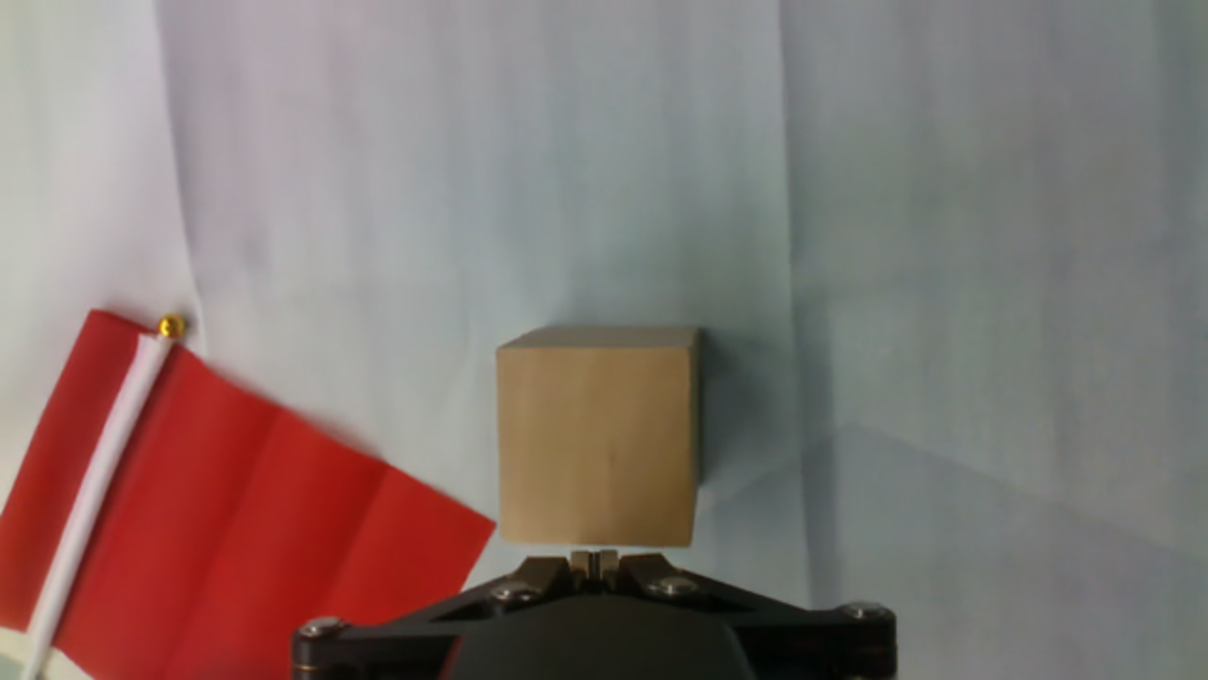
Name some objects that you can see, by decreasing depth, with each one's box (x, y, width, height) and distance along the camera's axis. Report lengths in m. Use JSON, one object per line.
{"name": "red flag", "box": [0, 312, 495, 368], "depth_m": 0.328}
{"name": "brown wooden block", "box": [496, 327, 202, 219], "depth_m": 0.253}

